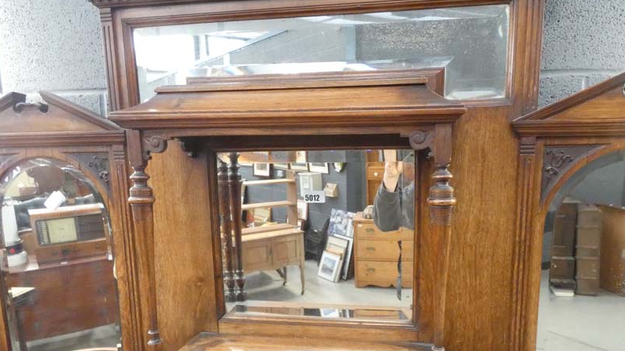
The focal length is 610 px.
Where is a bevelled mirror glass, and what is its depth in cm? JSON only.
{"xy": [335, 49], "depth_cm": 119.1}
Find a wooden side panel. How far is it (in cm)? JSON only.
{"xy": [481, 253], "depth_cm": 119.7}
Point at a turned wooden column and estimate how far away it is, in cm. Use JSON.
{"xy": [441, 238], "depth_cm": 100.8}
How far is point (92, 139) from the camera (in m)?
1.29
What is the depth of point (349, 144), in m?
1.21
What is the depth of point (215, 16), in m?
1.22
